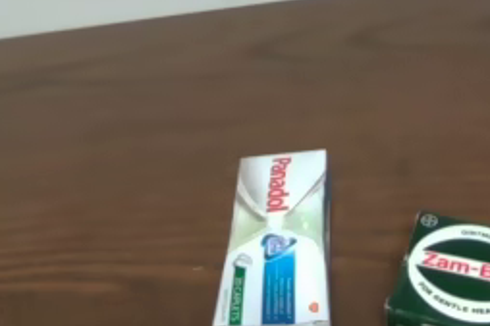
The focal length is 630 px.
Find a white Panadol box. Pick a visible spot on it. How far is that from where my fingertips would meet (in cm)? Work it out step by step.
Where the fingertips would meet: pixel (251, 323), depth ≈ 9.5 cm
White Panadol box: pixel (274, 313), depth ≈ 26.8 cm
Forward = object depth − fingertip depth = 26.8 − 9.5 = 17.3 cm
Right of the fingertips ≈ 0.8 cm
Down from the fingertips ≈ 5.7 cm
Straight-line distance = √(forward² + right² + down²) = √(17.3² + 0.8² + 5.7²) = 18.2 cm
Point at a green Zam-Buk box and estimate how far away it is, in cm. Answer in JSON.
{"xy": [471, 294], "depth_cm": 26.2}
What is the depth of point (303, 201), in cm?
31.6
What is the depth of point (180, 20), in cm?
60.9
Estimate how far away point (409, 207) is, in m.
0.347
